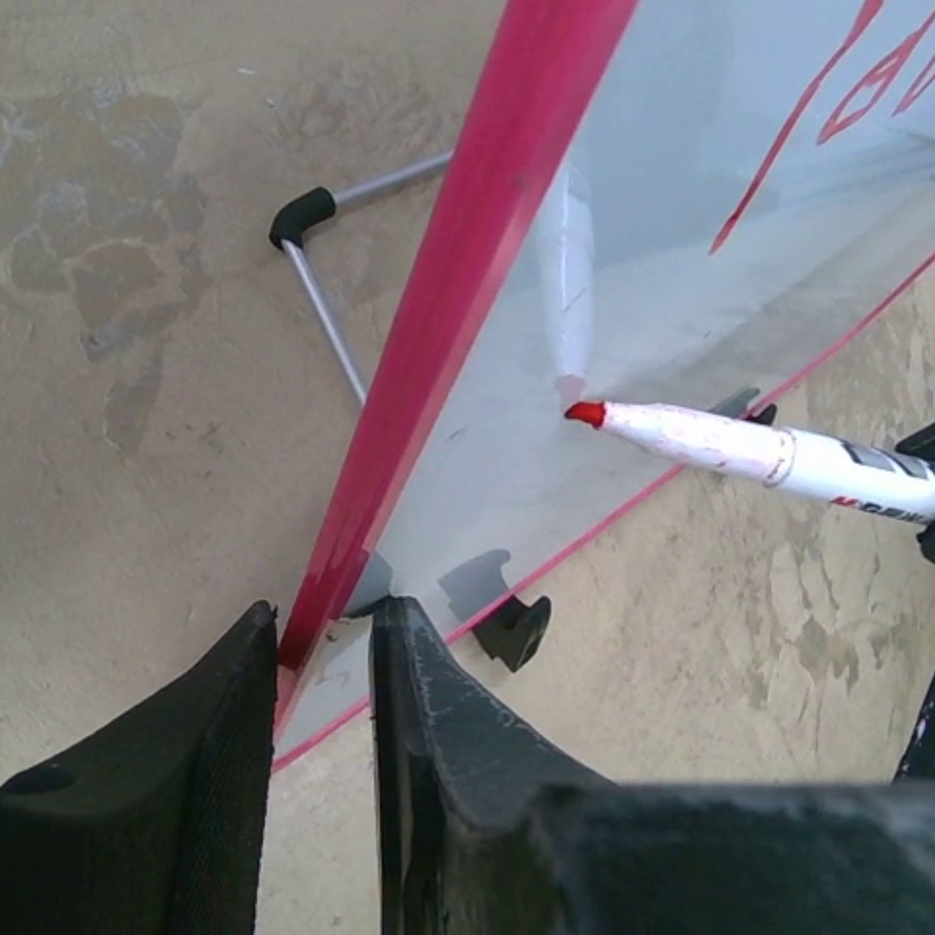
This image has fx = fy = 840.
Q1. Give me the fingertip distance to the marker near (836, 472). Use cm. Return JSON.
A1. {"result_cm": 8.4}

